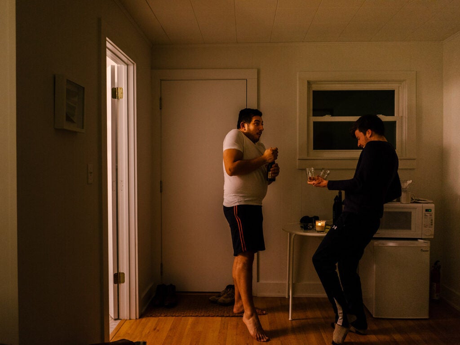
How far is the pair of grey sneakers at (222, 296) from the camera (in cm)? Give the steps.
Opposite edges: (208, 298), (234, 298)
Actual size: about 23.6 cm
Apparent size = 234 - 208 = 26 px
Focal length: about 330 px
Depth = focal length * actual size / apparent size = 330 * 23.6 / 26 = 299.5 cm
